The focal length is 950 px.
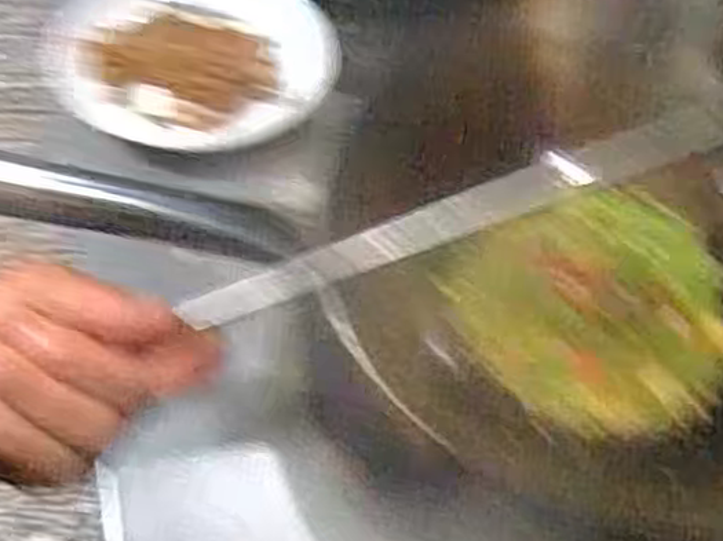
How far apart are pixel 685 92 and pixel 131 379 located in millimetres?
452

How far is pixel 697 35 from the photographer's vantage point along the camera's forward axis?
1.990 ft

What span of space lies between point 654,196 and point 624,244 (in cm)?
4.3

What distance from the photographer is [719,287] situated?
2.021ft

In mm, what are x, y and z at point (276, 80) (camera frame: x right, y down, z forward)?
(-63, -141, 706)

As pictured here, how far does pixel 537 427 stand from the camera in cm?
55.4

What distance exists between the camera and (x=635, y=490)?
1.757ft

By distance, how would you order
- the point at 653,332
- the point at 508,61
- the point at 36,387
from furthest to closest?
1. the point at 508,61
2. the point at 653,332
3. the point at 36,387

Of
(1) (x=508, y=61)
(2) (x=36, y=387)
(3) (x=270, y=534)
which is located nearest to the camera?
(2) (x=36, y=387)

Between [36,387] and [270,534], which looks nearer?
[36,387]

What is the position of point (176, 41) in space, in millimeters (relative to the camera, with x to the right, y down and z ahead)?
(-138, -171, 712)

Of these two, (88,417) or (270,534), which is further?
(270,534)

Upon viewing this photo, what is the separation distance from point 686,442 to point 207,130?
1.236 ft

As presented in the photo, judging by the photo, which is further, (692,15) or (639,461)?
(692,15)

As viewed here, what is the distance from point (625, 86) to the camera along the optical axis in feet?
2.09

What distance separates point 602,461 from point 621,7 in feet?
0.94

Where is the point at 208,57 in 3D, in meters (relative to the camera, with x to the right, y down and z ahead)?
(-0.114, -0.159, 0.709)

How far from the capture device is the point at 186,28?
718 millimetres

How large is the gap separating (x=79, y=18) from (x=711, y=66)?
17.59 inches

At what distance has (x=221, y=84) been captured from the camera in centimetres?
69.9

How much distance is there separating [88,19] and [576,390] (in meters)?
0.44

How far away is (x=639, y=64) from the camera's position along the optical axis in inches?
24.72

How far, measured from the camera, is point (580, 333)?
0.60m
